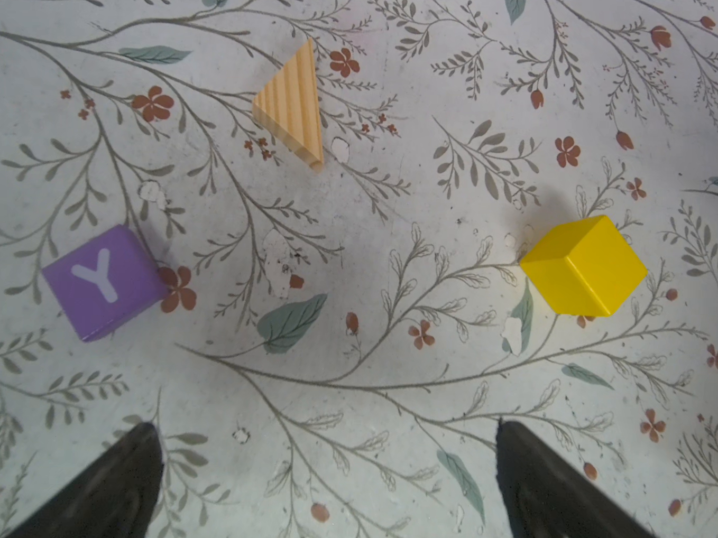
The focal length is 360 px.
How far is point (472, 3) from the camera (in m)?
0.196
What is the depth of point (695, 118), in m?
0.213
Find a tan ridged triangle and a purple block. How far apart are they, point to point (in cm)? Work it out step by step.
Tan ridged triangle: at (286, 105), depth ≈ 15.3 cm
Purple block: at (106, 284), depth ≈ 13.0 cm
Difference in the image plane ≈ 9.2 cm
Depth difference = 15.3 − 13.0 = 2.3 cm
Distance = √(difference in the image plane² + depth difference²) = √(9.2² + 2.3²) = 9.5 cm
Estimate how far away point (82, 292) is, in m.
0.128
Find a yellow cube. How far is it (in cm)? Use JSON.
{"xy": [582, 266], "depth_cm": 15.1}
